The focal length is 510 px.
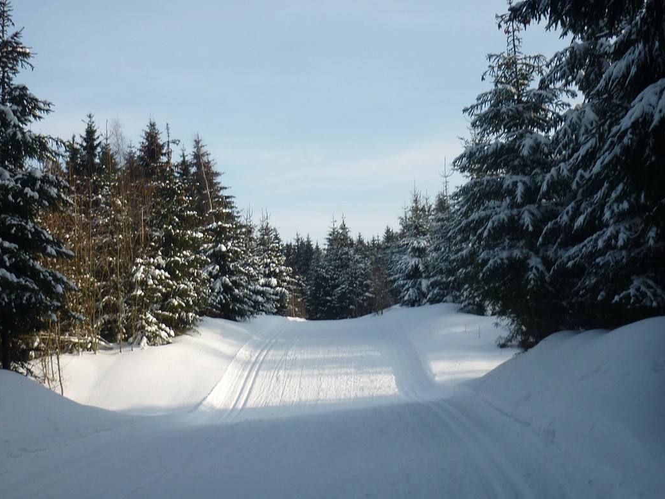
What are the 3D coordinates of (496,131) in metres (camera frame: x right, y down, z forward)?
(4.42, -3.17, 13.74)

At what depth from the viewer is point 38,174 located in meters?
10.8

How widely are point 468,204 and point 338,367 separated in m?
7.71

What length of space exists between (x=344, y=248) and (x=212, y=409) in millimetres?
41790

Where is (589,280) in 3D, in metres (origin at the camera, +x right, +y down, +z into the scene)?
(4.68, 0.56, 9.37)

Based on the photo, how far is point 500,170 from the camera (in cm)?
1364

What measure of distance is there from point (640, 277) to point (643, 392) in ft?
10.4

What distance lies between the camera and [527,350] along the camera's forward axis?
38.6 feet

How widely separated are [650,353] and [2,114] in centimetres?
1187

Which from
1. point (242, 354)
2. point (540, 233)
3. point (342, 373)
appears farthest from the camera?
point (242, 354)

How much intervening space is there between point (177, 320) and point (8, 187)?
36.4ft

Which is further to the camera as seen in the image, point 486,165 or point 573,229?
point 486,165

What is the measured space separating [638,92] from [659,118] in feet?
7.23

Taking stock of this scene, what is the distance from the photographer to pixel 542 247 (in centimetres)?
1207

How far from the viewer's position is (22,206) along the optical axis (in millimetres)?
10659

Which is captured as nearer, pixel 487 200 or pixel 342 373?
pixel 487 200

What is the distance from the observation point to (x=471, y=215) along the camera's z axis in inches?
514

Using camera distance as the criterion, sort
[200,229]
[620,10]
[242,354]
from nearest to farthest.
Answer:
[620,10] → [242,354] → [200,229]

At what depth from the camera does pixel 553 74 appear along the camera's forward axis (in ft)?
36.3

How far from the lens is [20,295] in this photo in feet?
33.5

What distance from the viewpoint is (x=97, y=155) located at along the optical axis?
111ft

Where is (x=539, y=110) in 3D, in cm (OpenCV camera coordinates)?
(542, -364, 1336)
